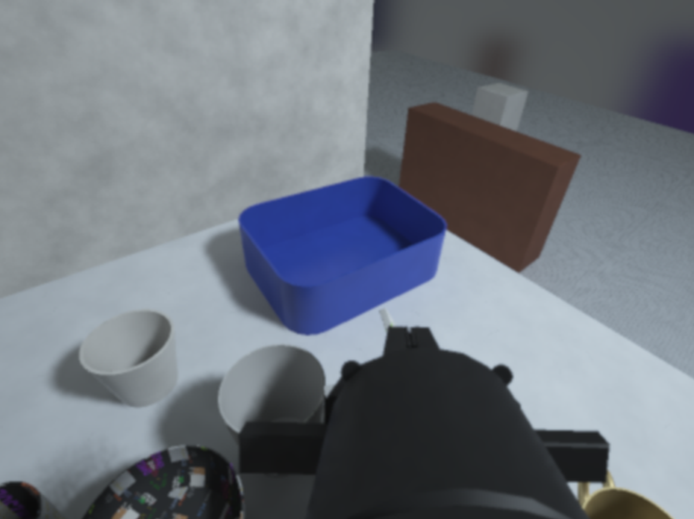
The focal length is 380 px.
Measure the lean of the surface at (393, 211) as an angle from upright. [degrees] 0
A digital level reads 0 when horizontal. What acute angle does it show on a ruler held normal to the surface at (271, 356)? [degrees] 4
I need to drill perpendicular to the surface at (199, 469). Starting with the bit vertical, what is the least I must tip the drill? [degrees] 72
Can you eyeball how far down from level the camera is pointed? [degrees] 39
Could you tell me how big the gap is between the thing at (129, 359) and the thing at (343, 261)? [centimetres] 12.1
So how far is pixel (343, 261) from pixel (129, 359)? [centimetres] 31.6
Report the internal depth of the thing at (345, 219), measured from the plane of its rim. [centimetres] 8.7
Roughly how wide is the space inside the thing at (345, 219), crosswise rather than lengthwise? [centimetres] 20.9
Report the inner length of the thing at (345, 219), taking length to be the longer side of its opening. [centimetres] 27.1
